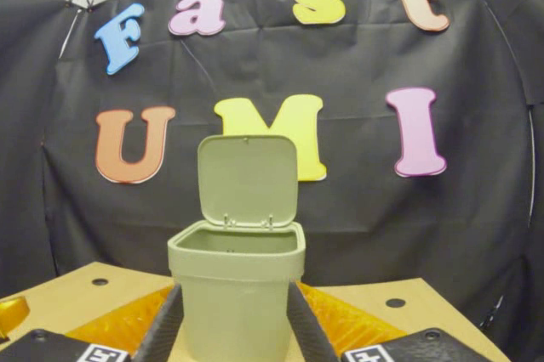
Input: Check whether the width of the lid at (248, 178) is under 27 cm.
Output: Yes.
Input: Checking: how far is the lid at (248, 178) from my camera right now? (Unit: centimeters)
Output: 52.2 cm or so.
